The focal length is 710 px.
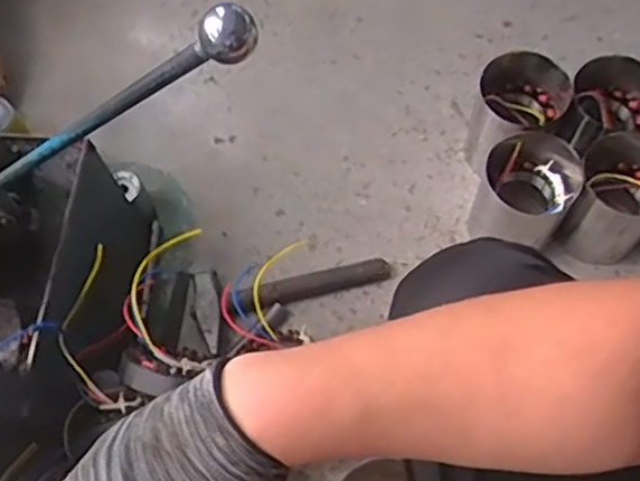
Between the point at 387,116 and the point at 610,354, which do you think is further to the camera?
the point at 387,116

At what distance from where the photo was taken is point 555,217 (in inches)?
36.35

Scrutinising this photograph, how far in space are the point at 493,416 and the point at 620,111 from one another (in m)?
0.772

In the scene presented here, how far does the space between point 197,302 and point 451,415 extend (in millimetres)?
651

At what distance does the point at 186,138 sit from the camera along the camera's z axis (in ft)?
3.717

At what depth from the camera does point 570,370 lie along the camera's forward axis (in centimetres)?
36.1

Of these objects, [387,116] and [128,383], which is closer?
[128,383]

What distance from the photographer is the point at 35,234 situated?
728 mm

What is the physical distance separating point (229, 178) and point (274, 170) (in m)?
0.070

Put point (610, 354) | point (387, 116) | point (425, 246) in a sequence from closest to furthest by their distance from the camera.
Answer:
1. point (610, 354)
2. point (425, 246)
3. point (387, 116)

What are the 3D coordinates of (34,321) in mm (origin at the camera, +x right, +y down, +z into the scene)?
(-297, 84, 735)

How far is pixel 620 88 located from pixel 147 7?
81.2 cm

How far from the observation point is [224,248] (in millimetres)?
1045

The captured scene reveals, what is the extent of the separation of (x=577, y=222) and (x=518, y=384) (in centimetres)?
62.9

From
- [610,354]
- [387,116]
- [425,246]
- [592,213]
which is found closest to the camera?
[610,354]

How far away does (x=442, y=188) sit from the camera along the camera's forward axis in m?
1.062

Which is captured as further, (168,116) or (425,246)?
(168,116)

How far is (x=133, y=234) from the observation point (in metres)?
1.015

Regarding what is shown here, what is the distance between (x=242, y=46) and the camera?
1.151ft

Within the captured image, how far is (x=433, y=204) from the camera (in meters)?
1.054

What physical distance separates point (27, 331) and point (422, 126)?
664 millimetres

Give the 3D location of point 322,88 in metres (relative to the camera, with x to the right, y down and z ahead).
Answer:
(0.005, -0.247, 1.153)

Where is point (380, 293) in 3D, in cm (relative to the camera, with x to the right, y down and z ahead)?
(8.7, 7.6, 100.4)
